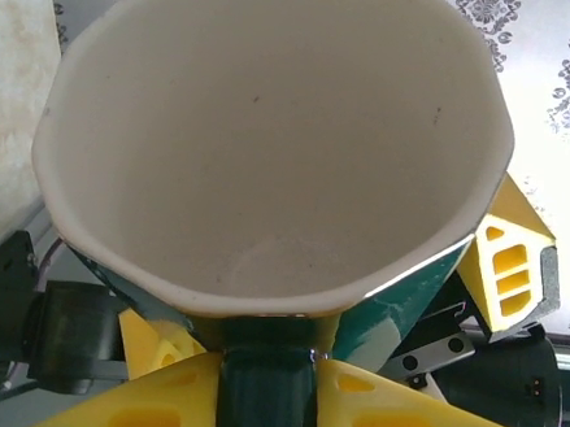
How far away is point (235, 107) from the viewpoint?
0.440 feet

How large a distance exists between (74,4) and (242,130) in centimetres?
56.9

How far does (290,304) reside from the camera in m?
0.07

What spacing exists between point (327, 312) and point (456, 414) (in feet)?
0.07

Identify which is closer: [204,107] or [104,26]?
[104,26]

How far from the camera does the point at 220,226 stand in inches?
6.00

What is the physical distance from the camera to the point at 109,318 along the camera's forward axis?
41.1 cm

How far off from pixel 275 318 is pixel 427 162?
0.197 ft

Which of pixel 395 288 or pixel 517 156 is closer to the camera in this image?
pixel 395 288

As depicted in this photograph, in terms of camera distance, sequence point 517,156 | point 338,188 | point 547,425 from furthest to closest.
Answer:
point 517,156, point 547,425, point 338,188

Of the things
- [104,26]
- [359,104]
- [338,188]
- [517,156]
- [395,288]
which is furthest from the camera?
[517,156]

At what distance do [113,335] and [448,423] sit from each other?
0.39 meters

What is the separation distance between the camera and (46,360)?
396 mm

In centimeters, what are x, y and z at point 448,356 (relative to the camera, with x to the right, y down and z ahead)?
(6.7, 5.8, 21.3)

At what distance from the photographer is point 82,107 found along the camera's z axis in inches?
3.93

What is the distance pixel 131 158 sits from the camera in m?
0.12

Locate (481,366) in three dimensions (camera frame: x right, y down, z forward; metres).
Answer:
(0.099, 0.077, 0.264)

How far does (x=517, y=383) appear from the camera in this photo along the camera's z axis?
0.26 meters

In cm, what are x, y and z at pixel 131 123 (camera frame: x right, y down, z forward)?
(-3.5, -2.0, 11.4)

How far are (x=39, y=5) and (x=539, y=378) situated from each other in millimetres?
537

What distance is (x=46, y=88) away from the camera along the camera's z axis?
1.750ft

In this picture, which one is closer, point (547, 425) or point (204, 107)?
point (204, 107)

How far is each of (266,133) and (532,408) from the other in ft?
0.67
